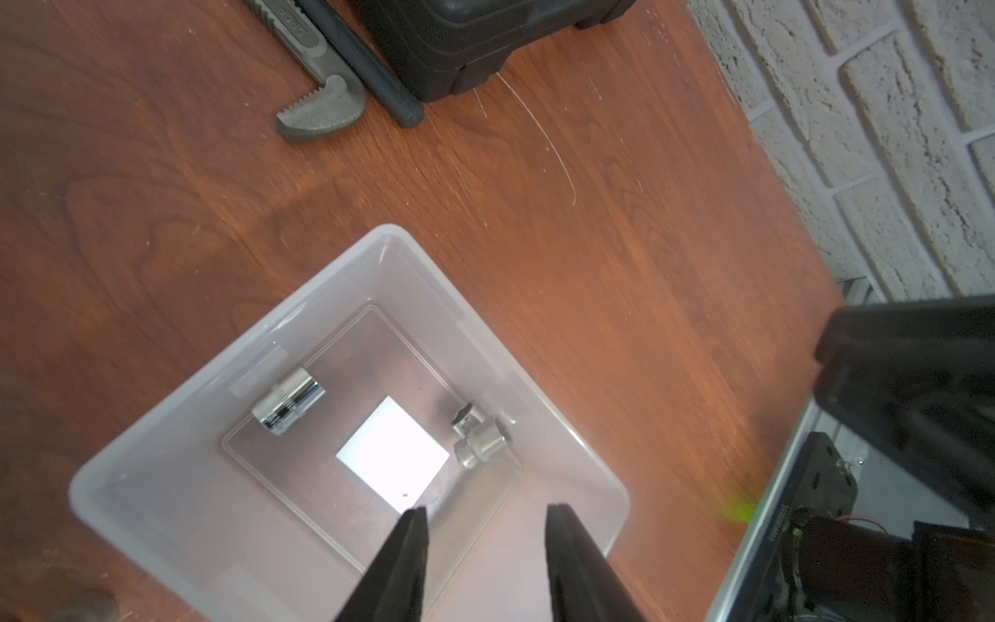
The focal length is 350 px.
**Please determine how far apart the storage box at (377, 241) and the smaller socket at (481, 437) are.
A) 245 mm B) 164 mm C) 110 mm D) 365 mm**
C

**In the real world, how wide is the larger socket at (288, 401)?**
16 mm

